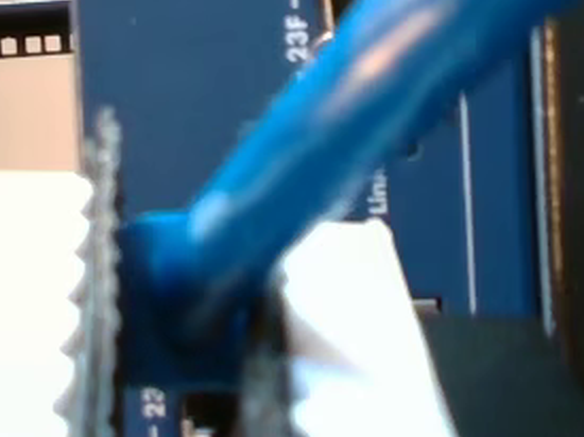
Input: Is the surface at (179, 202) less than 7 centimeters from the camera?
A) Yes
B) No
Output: B) No
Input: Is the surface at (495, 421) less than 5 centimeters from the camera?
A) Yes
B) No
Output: B) No
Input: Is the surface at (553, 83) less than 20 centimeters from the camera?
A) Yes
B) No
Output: A) Yes
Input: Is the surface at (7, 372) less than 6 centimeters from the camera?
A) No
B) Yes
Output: A) No
